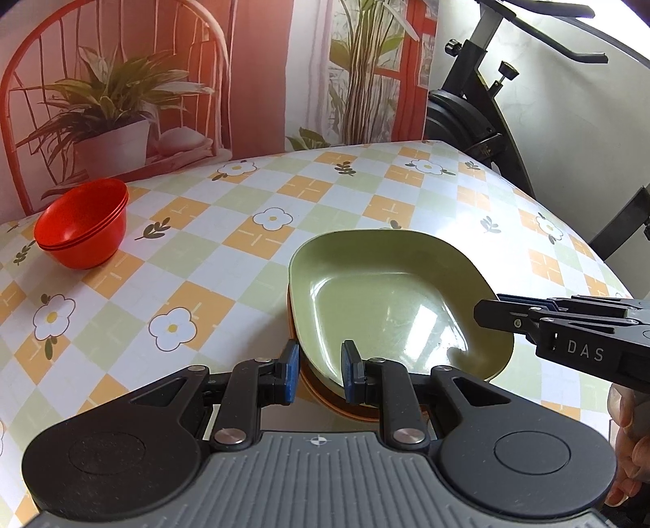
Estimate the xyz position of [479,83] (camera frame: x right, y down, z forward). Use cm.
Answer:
(43.1, -51.2, 61.2)

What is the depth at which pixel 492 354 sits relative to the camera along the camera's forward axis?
177 millimetres

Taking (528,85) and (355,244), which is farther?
(528,85)

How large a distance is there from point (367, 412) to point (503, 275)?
0.808 ft

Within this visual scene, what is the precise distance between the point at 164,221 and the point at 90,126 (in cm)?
26.8

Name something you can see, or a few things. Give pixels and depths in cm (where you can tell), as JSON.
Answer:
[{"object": "exercise bike", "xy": [479, 117], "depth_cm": 65.4}, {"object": "deep green plate", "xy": [386, 300], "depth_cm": 21.7}, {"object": "orange plate", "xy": [333, 406]}, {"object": "table", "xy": [244, 227], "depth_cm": 32.0}]

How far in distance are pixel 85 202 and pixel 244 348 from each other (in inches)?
10.48

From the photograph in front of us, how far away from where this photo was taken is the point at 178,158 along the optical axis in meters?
0.49

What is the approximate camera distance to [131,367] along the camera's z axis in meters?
0.20

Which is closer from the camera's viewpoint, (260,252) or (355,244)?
(355,244)

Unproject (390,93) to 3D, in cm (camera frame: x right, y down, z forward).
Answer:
(16.8, -42.6, 61.1)

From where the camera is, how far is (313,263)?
220mm

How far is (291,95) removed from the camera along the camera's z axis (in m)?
0.52

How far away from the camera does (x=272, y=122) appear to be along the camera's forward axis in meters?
0.55

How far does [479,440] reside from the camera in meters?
0.05

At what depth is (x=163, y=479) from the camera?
4.2 cm

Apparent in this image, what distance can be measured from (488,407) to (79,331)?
0.970ft

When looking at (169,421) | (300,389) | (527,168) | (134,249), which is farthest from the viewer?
(527,168)
